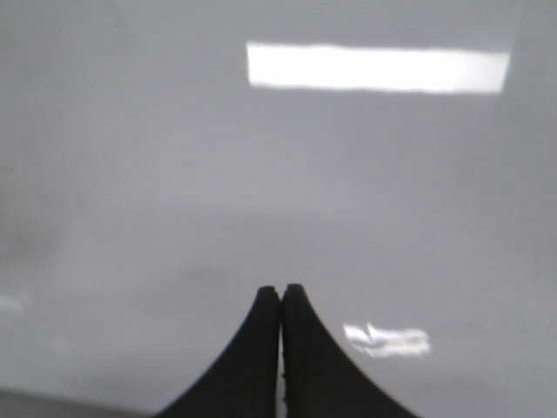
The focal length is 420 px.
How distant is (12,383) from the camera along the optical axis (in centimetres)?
19.1

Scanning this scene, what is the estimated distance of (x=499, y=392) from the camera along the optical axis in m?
0.186

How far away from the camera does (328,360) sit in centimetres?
7.6

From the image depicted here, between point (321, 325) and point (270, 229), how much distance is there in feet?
0.342

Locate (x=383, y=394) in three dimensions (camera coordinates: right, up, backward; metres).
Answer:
(0.015, -0.029, -0.065)

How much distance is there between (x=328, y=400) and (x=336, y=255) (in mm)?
129

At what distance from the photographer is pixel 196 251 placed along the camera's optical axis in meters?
0.194

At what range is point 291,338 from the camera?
0.085 meters

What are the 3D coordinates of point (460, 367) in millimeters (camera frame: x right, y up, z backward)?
(79, -73, -189)

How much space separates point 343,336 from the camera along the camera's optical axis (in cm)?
19.1

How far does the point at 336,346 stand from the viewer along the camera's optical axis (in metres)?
0.081

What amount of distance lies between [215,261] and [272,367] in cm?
12.0

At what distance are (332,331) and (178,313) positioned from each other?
0.070 metres

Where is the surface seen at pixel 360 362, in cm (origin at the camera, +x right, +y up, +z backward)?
(3.5, -7.2, -18.8)

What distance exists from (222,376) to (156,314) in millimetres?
132

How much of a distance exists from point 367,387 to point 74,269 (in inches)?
6.70

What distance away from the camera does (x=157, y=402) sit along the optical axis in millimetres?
189

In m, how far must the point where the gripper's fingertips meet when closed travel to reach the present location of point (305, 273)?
0.075

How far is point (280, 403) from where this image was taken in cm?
7.9
